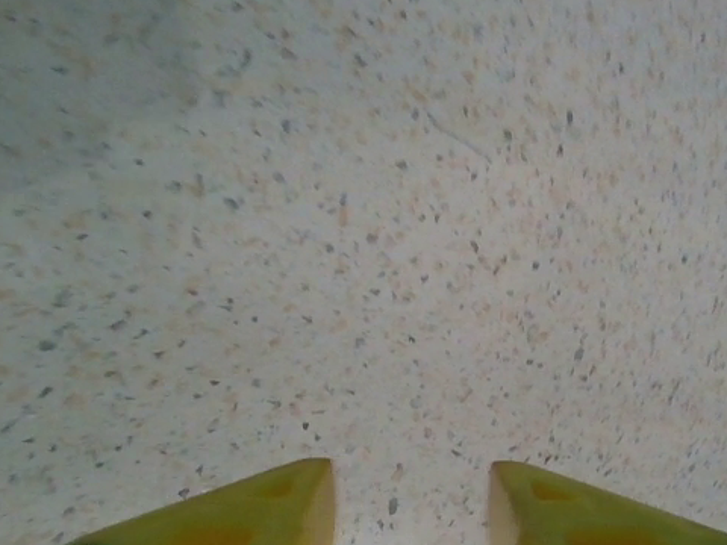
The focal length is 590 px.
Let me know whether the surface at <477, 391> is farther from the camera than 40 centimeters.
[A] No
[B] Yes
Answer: [A]
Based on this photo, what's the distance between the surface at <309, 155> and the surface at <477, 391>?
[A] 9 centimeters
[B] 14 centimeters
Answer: [A]
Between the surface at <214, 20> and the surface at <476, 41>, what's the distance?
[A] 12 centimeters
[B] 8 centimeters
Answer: [B]
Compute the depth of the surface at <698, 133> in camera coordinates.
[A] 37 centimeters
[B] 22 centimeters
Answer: [B]
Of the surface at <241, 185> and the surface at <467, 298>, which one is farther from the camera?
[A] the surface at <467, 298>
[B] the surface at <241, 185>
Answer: [A]
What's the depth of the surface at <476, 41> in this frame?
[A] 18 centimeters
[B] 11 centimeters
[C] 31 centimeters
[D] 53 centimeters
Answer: [A]
